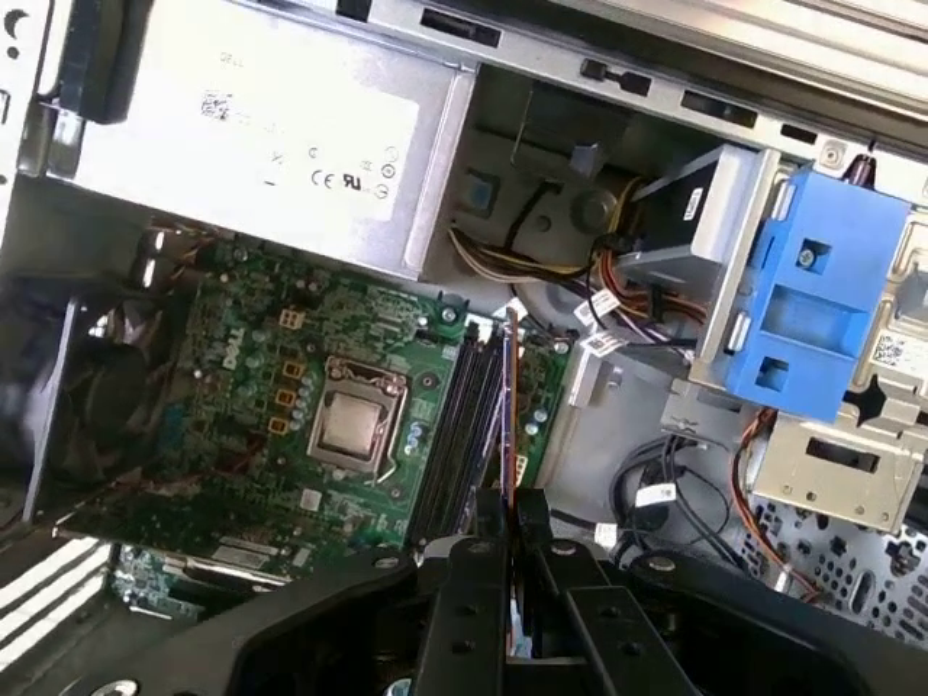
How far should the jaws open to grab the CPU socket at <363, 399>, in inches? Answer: It measures about 1.9 inches.
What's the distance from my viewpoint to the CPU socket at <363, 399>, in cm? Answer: Its depth is about 35.4 centimeters.
